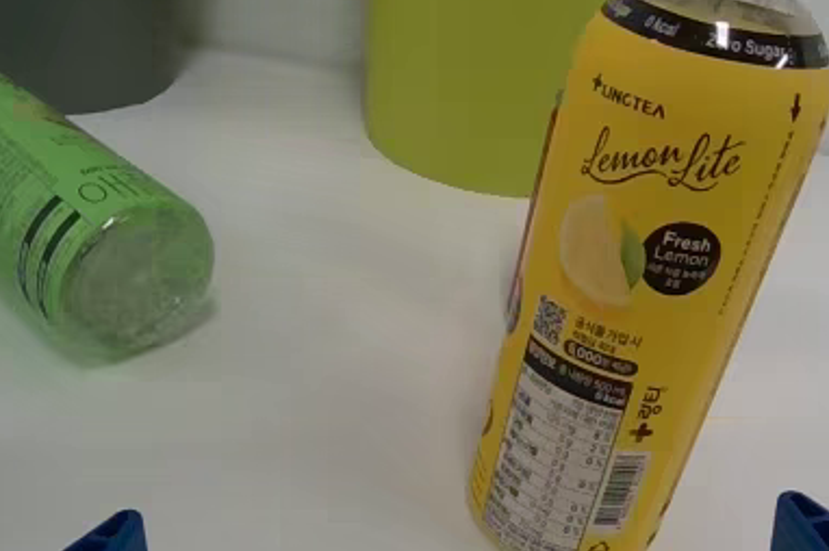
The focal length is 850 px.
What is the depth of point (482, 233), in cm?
44.7
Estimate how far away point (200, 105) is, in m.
0.528
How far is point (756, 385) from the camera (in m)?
0.368
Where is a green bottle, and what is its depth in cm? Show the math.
Location: (74, 224)
Edges: (1, 294), (103, 146)
Size in pixels = sqrt((103 - 1)**2 + (294 - 146)**2) = 180 px
Real size ~ 6.5 cm
Depth = focal length * real size / size in pixels = 850 * 6.5 / 180 = 30.7 cm
